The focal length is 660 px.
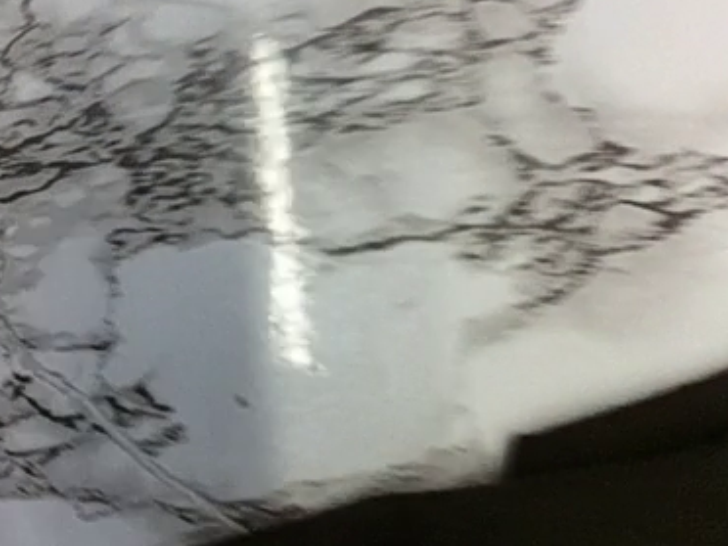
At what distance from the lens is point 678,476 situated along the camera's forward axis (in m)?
0.115

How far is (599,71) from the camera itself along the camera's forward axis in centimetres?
11.4

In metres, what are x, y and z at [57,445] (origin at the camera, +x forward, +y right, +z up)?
(0.095, -0.048, -0.027)

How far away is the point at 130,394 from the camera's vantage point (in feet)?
0.319

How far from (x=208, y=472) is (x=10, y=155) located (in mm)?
59

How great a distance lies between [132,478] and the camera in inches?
3.83

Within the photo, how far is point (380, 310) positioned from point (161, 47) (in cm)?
5.5

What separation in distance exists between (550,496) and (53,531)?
8.5cm

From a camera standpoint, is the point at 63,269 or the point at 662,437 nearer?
the point at 63,269

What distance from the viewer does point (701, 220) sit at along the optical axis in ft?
0.392

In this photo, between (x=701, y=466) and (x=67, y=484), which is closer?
(x=67, y=484)

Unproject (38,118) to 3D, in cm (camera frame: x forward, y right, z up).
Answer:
(9.3, -5.1, 2.4)

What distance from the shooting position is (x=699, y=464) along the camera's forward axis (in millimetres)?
116

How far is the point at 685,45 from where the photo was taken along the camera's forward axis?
0.119m

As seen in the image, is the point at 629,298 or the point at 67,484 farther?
the point at 629,298

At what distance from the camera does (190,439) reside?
99 millimetres

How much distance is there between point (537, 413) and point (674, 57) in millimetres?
76

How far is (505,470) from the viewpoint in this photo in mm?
111

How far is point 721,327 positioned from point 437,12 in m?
0.084

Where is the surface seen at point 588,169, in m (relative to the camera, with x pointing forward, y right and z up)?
(0.113, 0.040, 0.019)

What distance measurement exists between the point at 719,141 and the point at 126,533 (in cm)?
13.3
